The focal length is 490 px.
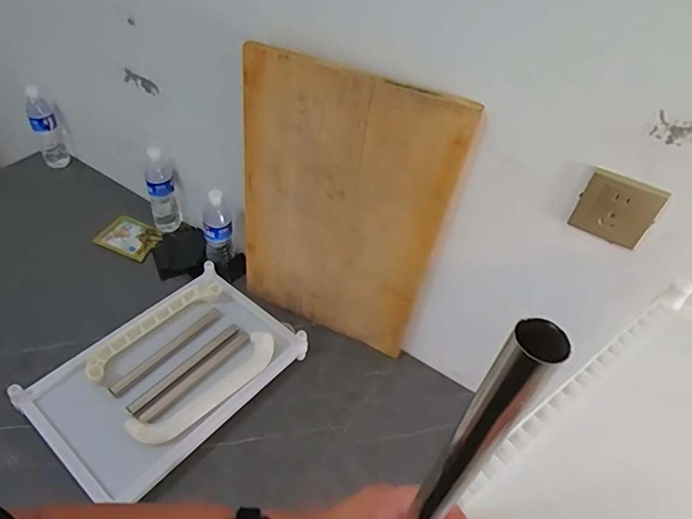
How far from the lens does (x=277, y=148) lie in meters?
0.81

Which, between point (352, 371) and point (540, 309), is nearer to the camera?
point (540, 309)

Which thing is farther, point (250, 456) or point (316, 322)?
point (316, 322)

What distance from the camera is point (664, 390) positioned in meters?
0.50

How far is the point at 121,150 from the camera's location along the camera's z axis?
4.877 ft

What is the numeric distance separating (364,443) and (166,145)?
116.5cm

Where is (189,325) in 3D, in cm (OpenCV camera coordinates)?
(-30.7, 13.0, 93.9)

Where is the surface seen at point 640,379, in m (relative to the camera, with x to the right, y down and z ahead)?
(0.287, 0.117, 0.497)

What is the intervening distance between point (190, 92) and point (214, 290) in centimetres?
75.2

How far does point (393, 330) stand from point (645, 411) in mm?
548

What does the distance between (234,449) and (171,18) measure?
988 mm

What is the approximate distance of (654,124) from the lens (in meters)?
0.56

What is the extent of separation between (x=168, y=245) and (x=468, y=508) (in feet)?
3.10

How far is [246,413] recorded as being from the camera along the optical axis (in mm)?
877

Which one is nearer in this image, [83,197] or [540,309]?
[540,309]

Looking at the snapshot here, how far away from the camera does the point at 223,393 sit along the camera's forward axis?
0.84m

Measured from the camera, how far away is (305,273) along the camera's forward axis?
3.102ft

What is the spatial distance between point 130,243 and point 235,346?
16.22 inches

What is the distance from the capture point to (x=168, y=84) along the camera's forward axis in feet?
4.50

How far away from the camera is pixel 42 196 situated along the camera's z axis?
1.29 metres

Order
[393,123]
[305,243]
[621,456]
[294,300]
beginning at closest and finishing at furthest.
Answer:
[621,456] → [393,123] → [305,243] → [294,300]

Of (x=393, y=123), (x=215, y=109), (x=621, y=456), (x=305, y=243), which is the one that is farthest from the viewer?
(x=215, y=109)

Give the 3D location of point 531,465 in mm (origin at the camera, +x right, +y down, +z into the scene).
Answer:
(158, 176, 428)
